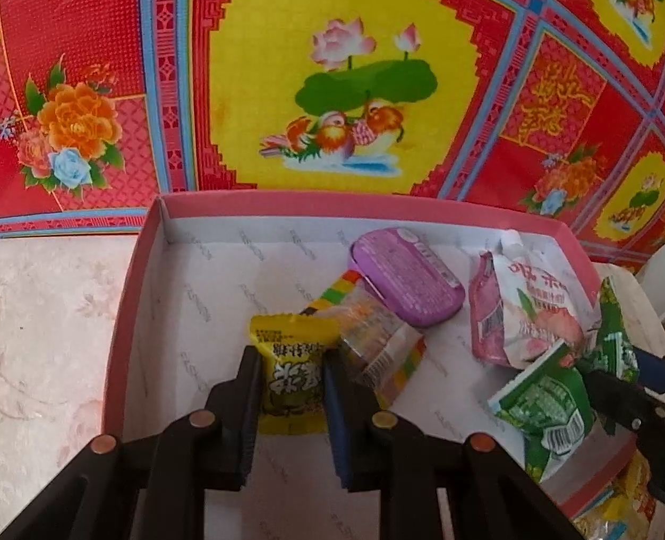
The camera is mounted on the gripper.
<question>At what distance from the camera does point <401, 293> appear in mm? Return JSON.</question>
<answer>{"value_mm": 143}</answer>
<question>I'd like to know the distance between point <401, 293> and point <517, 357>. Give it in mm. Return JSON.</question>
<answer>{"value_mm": 67}</answer>
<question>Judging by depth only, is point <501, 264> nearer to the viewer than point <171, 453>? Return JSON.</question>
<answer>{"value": false}</answer>
